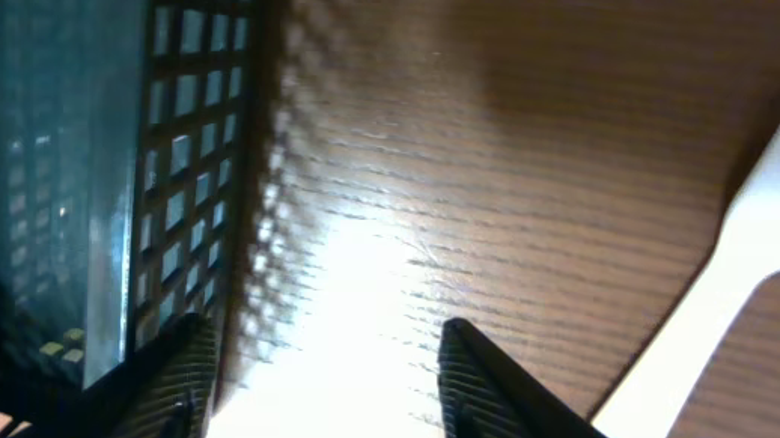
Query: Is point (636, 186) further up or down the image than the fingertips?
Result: Point (636, 186) is further up in the image.
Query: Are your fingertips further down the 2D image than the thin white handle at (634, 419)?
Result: No.
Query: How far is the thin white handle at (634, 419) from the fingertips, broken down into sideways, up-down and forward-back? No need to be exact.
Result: About 10 cm to the right, 6 cm down and 3 cm forward.
